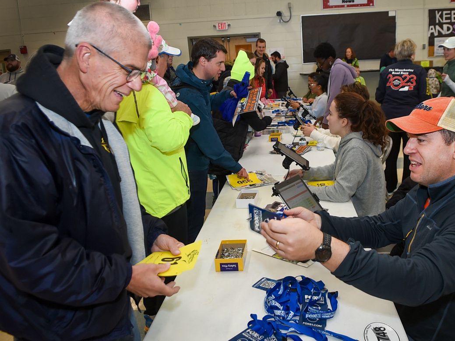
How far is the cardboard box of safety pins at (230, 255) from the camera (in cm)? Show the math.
Opposite edges: (215, 256), (246, 256)
Real span ~ 13.3 cm
Span in pixels = 246 - 215 = 31 px
Focal length ~ 380 px
Distance = focal length * real span / span in pixels = 380 * 13.3 / 31 = 163.0 cm
